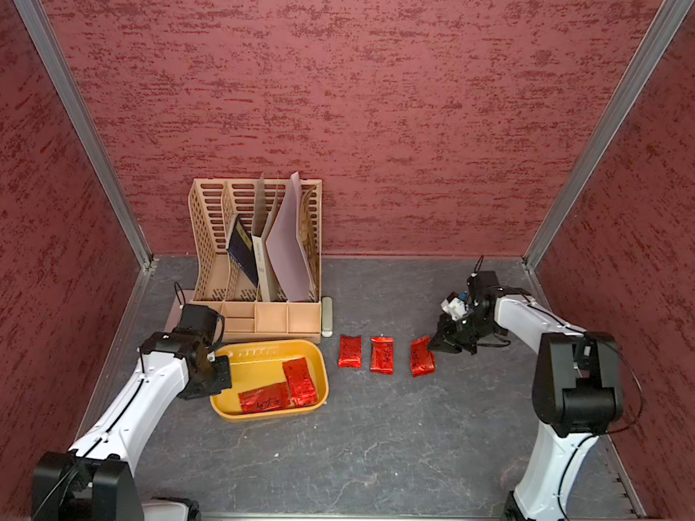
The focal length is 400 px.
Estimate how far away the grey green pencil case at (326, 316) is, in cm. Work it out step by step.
True size ≈ 11.1 cm
Endpoints: (326, 295), (326, 337)
Size in pixels = 337 - 295 = 42 px
Depth = focal length * true size / size in pixels = 400 * 11.1 / 42 = 105.7 cm
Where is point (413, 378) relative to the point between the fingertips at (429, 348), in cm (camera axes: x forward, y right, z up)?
-0.8, -3.8, -7.2
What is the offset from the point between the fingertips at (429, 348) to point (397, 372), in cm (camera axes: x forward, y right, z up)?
0.4, -7.5, -6.0
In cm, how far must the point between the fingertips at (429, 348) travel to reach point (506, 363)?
20.9
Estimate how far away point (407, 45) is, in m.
0.809
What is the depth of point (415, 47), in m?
0.812
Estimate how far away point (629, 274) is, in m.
0.884
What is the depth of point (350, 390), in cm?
95.9
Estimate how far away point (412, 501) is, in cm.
80.9
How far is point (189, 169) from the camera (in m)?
1.037
